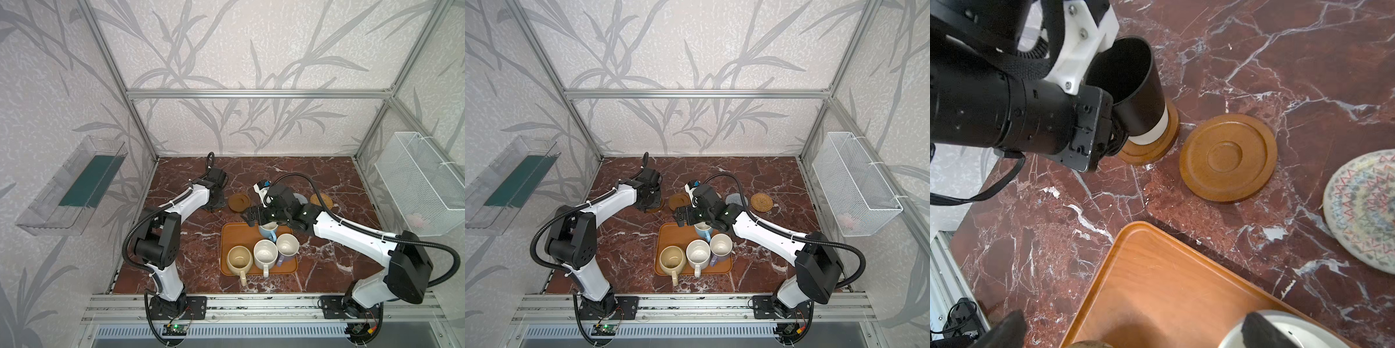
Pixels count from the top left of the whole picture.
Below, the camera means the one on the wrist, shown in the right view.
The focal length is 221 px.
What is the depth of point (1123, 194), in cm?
33.0
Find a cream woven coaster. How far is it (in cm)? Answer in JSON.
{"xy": [1391, 212], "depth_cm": 19.2}
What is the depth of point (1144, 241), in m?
0.289
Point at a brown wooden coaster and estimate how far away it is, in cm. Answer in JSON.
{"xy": [1150, 149], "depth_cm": 31.9}
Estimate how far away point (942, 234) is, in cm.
54.0
